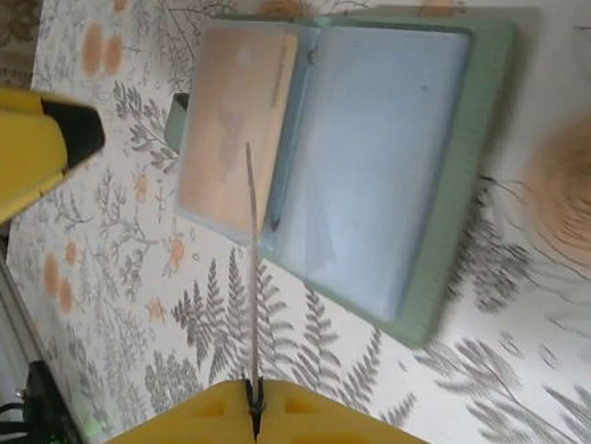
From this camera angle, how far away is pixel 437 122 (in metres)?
0.164

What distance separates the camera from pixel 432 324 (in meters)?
0.173

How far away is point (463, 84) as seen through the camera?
159 millimetres

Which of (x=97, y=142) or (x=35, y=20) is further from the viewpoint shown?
(x=35, y=20)

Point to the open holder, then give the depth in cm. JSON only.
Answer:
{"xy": [444, 198], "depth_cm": 16.6}

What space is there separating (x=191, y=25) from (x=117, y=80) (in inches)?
3.77

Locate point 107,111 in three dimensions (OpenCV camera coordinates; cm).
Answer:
(-13.5, -7.9, 36.0)

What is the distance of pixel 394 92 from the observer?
0.173 m

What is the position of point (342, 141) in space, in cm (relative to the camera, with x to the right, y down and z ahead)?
(1.7, -2.9, 18.9)

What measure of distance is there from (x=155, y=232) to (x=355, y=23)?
0.582 feet

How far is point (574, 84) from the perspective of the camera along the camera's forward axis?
144 millimetres

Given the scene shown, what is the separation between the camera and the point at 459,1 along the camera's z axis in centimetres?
16.8

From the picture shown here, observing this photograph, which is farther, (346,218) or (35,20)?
(35,20)

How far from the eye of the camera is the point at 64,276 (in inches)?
16.60

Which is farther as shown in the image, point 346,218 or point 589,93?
point 346,218

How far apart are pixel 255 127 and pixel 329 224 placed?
55mm

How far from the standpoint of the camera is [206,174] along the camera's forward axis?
0.237 meters

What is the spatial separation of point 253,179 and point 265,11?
0.265ft
